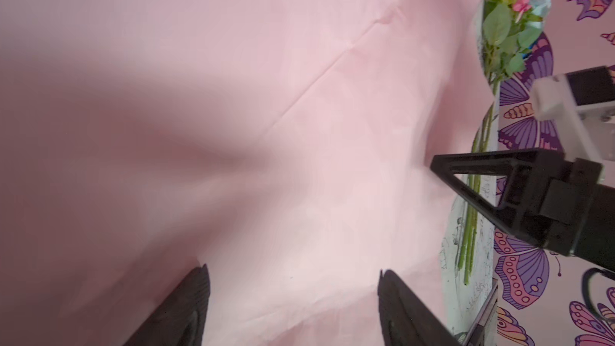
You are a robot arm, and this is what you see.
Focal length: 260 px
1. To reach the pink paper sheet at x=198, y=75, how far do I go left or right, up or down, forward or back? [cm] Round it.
3 left / 6 up / 3 forward
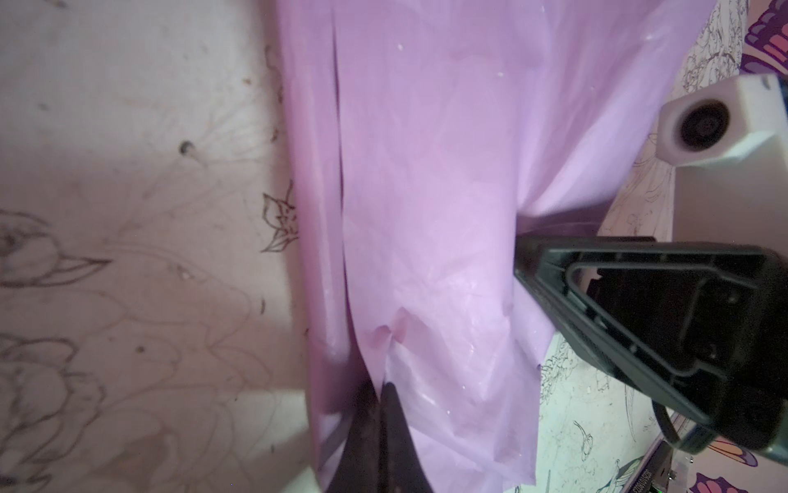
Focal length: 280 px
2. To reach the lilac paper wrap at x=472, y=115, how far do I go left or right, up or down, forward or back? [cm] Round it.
3 right / 8 up / 3 forward
